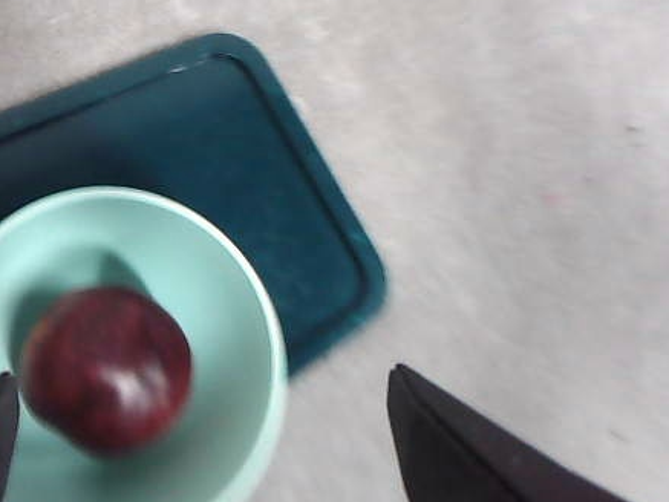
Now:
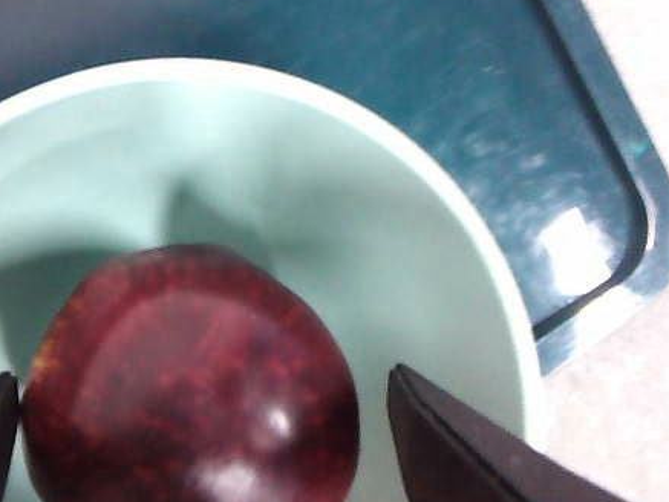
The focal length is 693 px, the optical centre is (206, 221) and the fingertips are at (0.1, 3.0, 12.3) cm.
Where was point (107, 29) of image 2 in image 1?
[65, 167]
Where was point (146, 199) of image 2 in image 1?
[85, 260]
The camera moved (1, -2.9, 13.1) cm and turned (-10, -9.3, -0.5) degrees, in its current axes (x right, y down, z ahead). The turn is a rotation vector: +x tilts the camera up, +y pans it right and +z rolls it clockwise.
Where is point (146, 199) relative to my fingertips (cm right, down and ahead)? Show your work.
Same point in image 1: (85, 260)
Lens distortion: small
Without the rotation = (85, 260) rotated by (10, 9.3, 0.5) degrees = (199, 138)
Shift in y = 138 - 199 = -61 px
Pixels from centre = 138 - 221 = -83 px
Depth = (focal length * move down - pixels from centre * move ahead) / shift = (693 * (-2.9) - (-83) * 13.1) / (-61) = (-2009.7 - (-1087.3)) / (-61) = -922.4 / (-61) = 15.1 cm
Right of the camera = (x - centre x) * depth / focal length = (146 - 206) * 15.1 / 693 = -1.3 cm
Down from the camera = (y - centre y) * depth / focal length = (199 - 221) * 15.1 / 693 = -0.5 cm
Offset = (right, down, depth) - fingertips = (-1.3, -0.5, 15.1) - (0.1, 3.0, 12.3) = (-1.4, -3.5, 2.8) cm
Is that point where the fingertips would close? no
